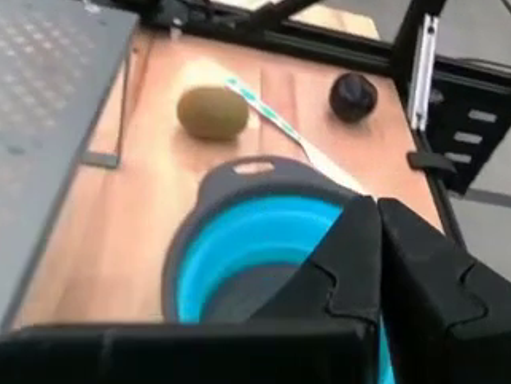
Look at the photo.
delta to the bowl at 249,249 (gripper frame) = Left by 2.9 in, down by 6.5 in, forward by 9.9 in.
